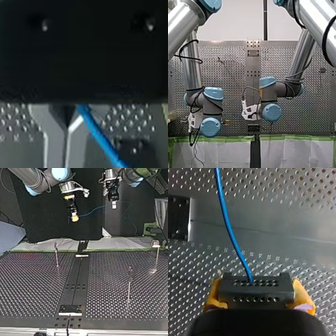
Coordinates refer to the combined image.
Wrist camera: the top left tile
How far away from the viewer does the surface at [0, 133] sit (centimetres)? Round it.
61cm.
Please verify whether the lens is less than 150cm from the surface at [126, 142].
Yep.
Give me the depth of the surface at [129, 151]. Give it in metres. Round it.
0.63m.
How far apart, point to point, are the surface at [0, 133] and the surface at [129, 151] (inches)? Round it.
7in.
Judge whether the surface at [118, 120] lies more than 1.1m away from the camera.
Nope.
